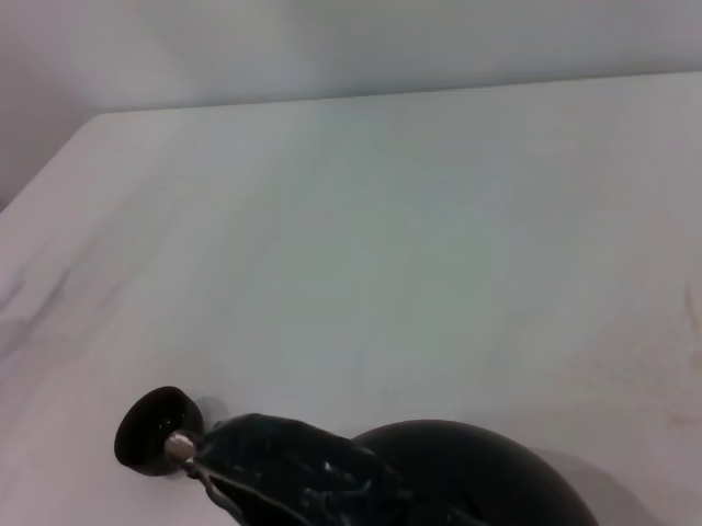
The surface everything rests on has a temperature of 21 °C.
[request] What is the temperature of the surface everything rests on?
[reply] The surface is at 21 °C.
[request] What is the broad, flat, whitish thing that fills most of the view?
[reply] A tabletop
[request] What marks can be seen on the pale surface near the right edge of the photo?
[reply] There are faint brownish smudges on it.
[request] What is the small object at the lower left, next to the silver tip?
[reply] A small black cup
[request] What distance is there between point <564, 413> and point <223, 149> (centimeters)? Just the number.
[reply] 44.2
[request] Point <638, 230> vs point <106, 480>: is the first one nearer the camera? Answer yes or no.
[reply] Yes.
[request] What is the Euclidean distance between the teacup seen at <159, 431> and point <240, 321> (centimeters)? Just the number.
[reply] 9.6
